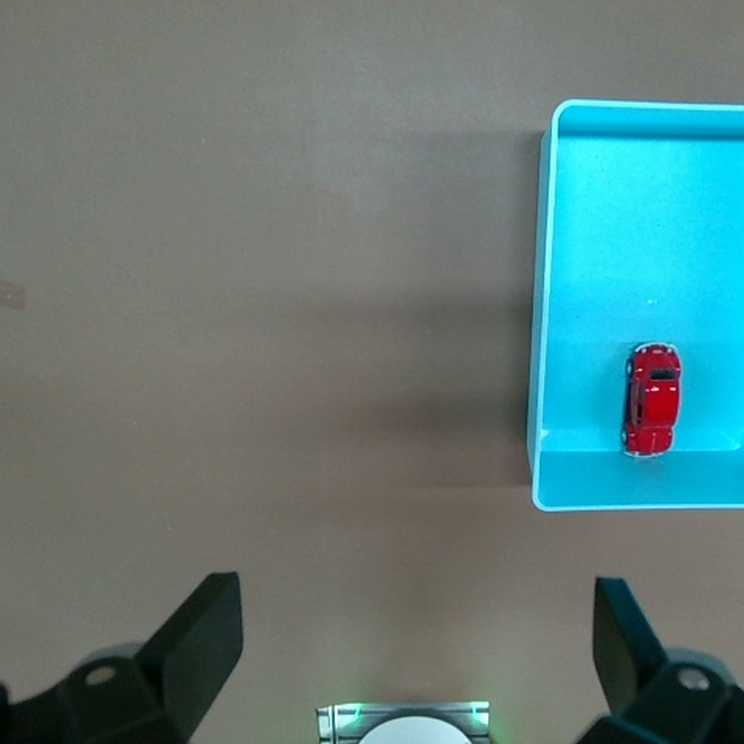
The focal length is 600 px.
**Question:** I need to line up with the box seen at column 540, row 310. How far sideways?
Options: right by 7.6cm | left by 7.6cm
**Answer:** right by 7.6cm

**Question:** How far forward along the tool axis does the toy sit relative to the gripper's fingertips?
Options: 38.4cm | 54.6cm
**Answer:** 38.4cm

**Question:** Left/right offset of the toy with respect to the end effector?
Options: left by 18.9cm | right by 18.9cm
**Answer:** right by 18.9cm

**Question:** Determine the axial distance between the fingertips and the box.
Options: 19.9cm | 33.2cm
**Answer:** 33.2cm

